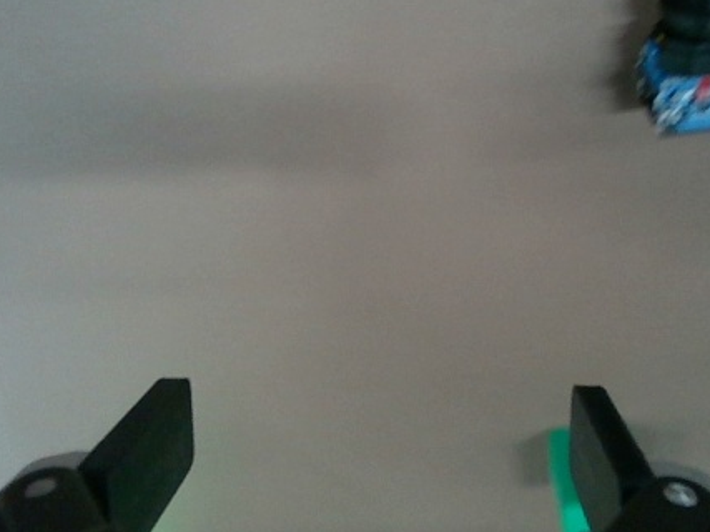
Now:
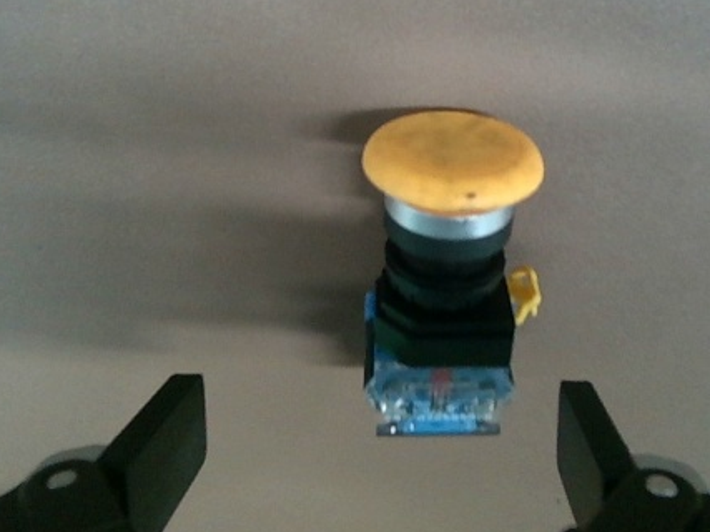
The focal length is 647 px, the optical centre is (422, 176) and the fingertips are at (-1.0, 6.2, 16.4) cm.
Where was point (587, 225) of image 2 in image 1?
out of view
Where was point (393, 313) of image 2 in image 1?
[672, 44]
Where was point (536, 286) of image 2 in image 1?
out of view
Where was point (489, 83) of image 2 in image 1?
out of view
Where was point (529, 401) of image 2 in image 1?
out of view
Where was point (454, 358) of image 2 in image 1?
out of view
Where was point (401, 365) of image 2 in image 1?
[681, 78]
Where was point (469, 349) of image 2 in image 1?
out of view
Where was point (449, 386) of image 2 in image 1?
out of view
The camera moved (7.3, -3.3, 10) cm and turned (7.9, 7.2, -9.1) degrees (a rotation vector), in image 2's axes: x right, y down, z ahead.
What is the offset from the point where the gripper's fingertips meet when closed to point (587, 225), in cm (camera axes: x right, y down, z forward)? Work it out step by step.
In image 1: out of view, so can't triangulate
Depth by eye ≈ 16.8 cm
Right of the camera = (x − centre x) × depth / focal length = (587 − 422) × 16.8 / 647 = 4.3 cm
Down from the camera = (y − centre y) × depth / focal length = (225 − 176) × 16.8 / 647 = 1.3 cm
Offset = (right, down, depth) − fingertips = (4.3, 1.3, 16.8) − (-1.0, 6.2, 16.4) = (5.3, -4.9, 0.4) cm
Between the fingers? no
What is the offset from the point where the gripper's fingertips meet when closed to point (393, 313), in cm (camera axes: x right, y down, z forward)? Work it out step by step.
In image 1: (672, 44)
Lens distortion: small
Corrected for the turn = (672, 44) rotated by (-7.9, -7.2, 9.1) degrees = (590, 171)
Parallax in x = 590 − 393 = 197 px
Pixels from centre = 590 − 422 = 168 px
Depth = (focal length × move right − pixels from centre × move ahead) / parallax = (647 × 7.3 − 168 × 10) / 197 = (4723.1 − 1680) / 197 = 3043.1 / 197 = 15.4 cm
Right of the camera = (x − centre x) × depth / focal length = (393 − 422) × 15.4 / 647 = -0.7 cm
Down from the camera = (y − centre y) × depth / focal length = (313 − 176) × 15.4 / 647 = 3.3 cm
Offset = (right, down, depth) − fingertips = (-0.7, 3.3, 15.4) − (-1.0, 6.2, 16.4) = (0.3, -2.9, -1.0) cm
Between the fingers? no
